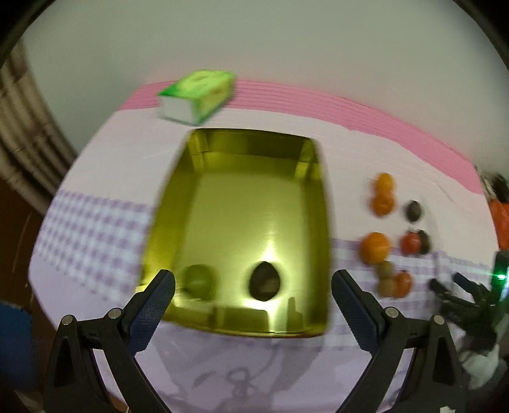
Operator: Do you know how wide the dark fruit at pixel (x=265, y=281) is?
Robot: about 0.030 meters
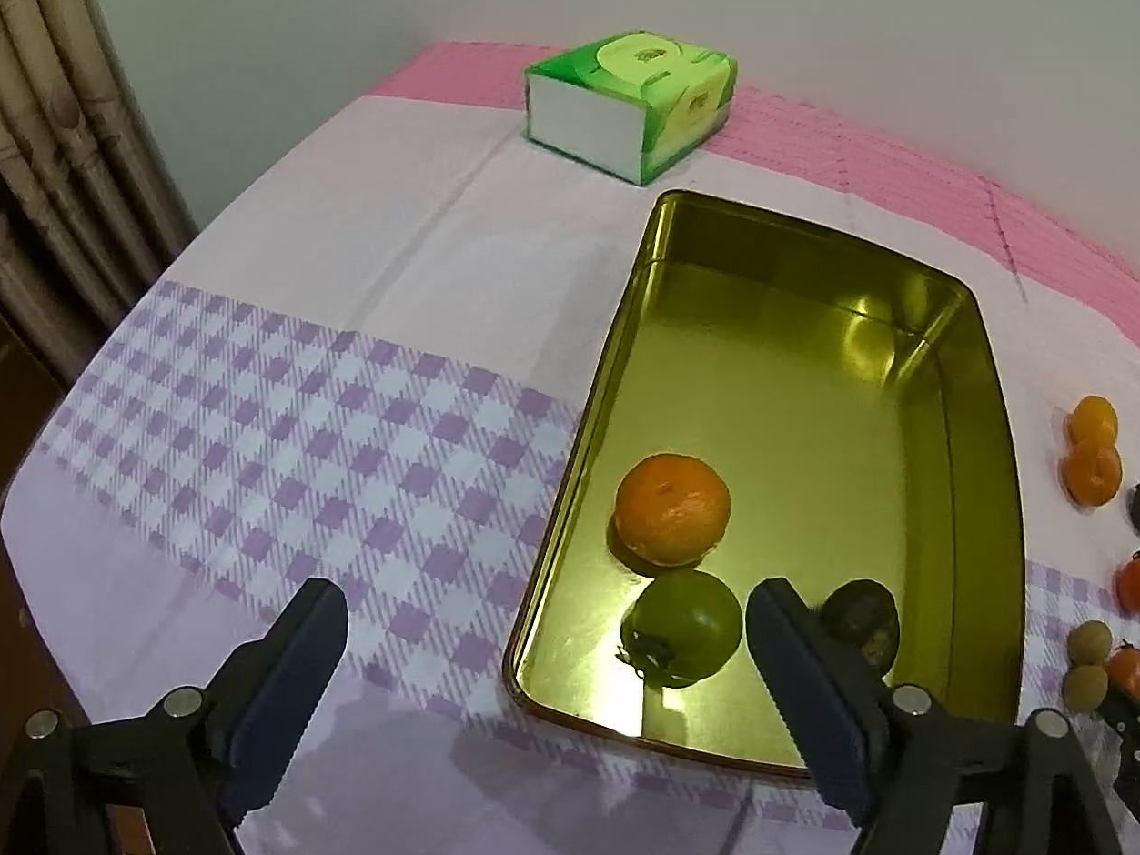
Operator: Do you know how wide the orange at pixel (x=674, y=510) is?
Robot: about 0.039 meters
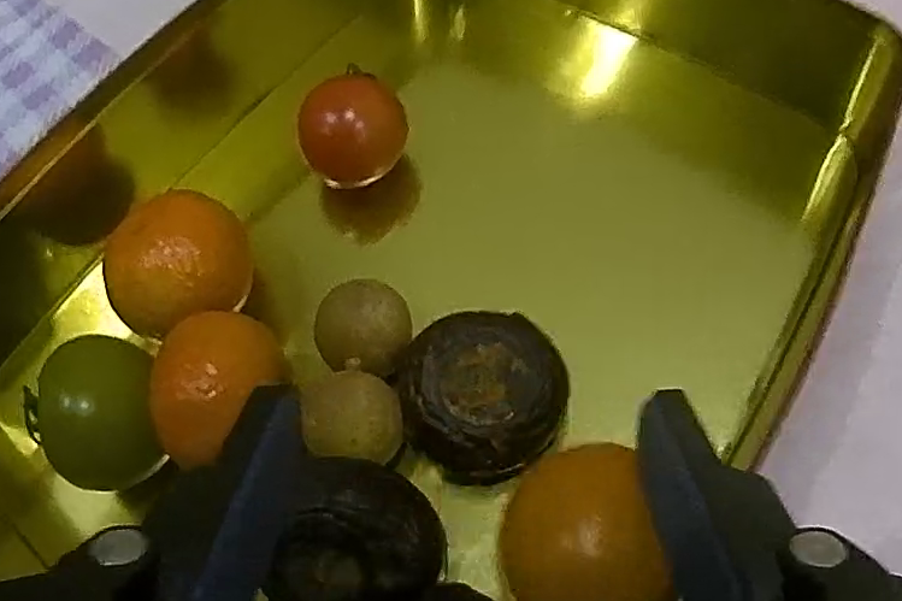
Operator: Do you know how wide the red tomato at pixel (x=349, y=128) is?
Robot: about 0.030 meters
